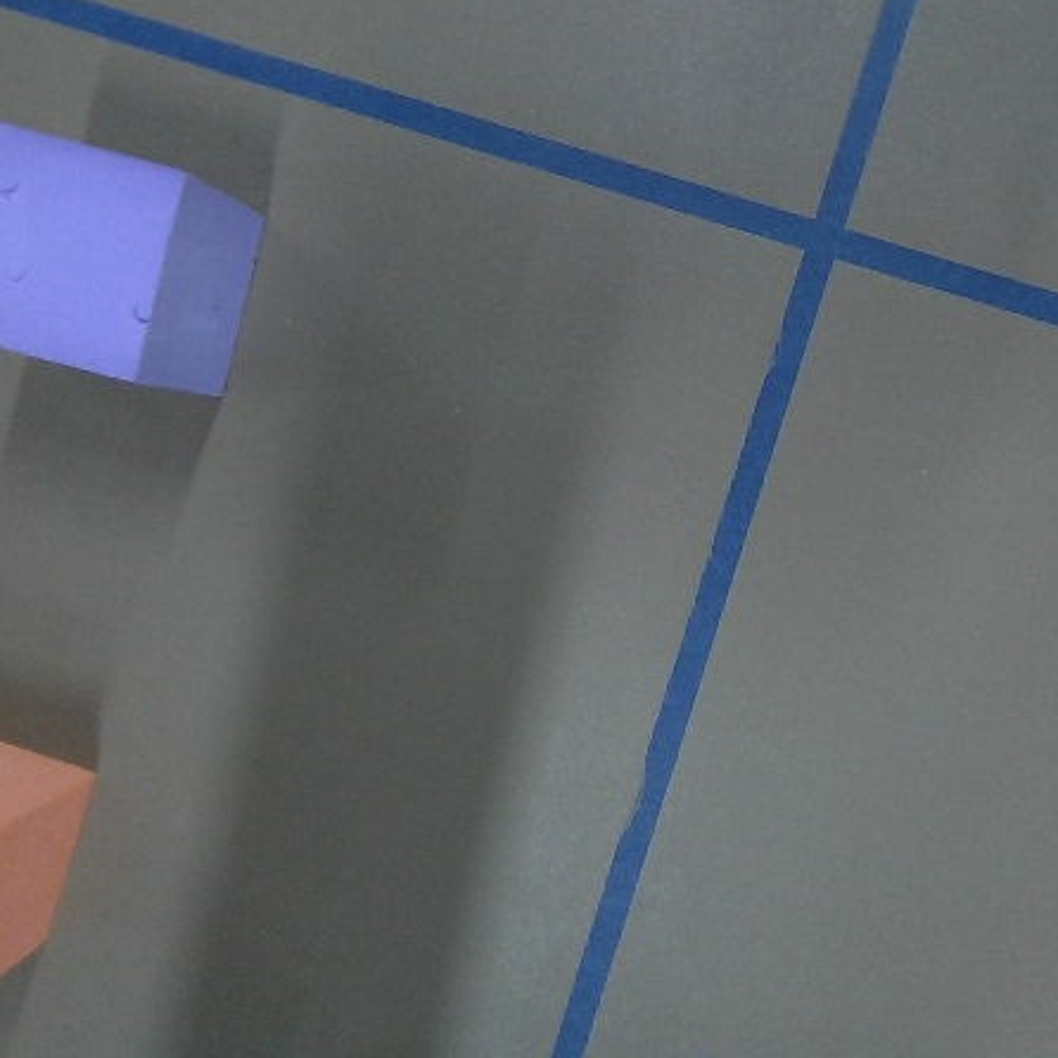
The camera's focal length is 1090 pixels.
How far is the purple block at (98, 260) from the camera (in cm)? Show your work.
True size ≈ 5.8 cm
Edge pixels: (72, 364), (125, 157)
Size in the image = √((125 − 72)² + (364 − 157)²) = 214 px
Distance = focal length × true size / size in the image = 1090 × 5.8 / 214 = 29.5 cm
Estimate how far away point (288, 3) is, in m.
0.35
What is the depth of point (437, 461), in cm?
35.7
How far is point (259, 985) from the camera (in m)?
0.36
